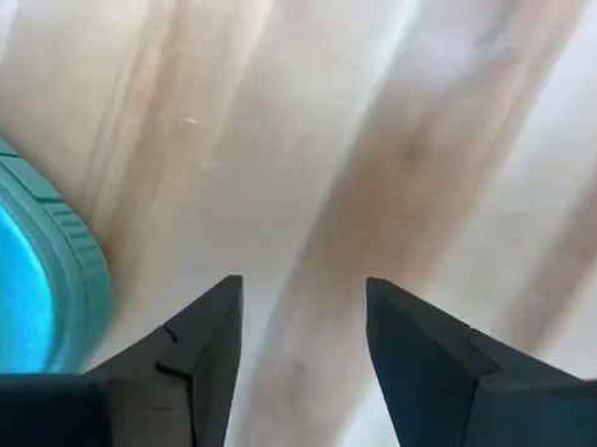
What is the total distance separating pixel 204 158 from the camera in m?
0.143

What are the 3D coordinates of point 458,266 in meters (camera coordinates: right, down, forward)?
(0.054, 0.015, 0.140)

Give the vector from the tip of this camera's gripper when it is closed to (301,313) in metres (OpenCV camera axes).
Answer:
(-0.002, 0.013, 0.039)

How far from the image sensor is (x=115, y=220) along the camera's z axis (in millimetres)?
150

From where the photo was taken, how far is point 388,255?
0.465 ft

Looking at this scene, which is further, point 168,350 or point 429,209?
point 429,209

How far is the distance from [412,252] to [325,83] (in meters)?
0.064

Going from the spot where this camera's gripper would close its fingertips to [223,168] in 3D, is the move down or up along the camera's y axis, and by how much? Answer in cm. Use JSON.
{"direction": "up", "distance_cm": 4.0}

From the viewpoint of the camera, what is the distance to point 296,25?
13.3cm

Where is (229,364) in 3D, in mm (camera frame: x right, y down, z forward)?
(-15, 30, 84)

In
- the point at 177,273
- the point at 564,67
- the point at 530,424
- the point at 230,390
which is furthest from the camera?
the point at 177,273

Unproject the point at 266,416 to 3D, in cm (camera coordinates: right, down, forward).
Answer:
(-1.3, 7.6, 15.7)

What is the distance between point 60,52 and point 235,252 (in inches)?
3.85

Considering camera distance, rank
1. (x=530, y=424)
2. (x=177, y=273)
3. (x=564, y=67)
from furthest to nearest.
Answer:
(x=177, y=273)
(x=564, y=67)
(x=530, y=424)

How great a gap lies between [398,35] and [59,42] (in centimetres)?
12.0

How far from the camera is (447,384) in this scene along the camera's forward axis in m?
0.067

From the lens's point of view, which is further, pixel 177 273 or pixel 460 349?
pixel 177 273

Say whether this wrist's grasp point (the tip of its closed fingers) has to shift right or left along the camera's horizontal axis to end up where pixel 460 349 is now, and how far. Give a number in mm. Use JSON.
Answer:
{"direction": "right", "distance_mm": 23}

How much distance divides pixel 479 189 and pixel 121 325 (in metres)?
0.142

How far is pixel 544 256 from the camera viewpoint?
136mm

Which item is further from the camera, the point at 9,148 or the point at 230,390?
the point at 9,148

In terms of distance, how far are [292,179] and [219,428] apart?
0.281ft

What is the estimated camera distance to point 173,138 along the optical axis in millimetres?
143

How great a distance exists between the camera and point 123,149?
146 millimetres

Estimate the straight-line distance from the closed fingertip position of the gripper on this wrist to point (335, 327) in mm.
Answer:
43

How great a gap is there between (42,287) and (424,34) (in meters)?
0.145

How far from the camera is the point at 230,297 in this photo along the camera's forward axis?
0.288 feet
